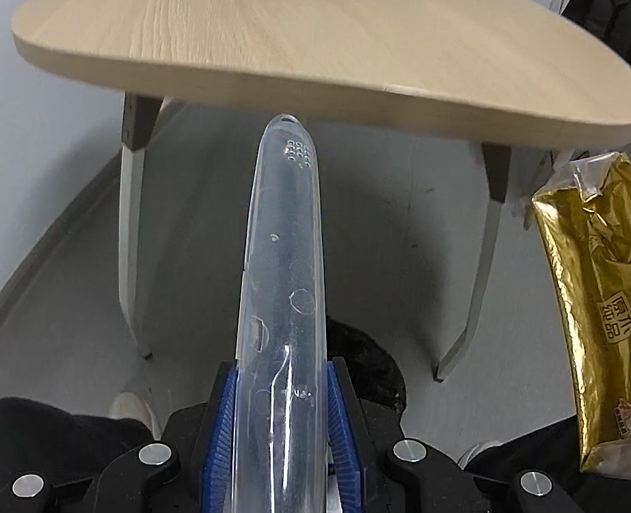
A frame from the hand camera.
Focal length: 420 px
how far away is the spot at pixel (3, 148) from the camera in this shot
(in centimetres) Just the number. 73.7
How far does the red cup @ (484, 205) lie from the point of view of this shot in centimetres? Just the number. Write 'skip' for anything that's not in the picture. skip
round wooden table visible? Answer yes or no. Yes.
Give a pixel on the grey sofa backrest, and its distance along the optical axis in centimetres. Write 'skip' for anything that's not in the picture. skip
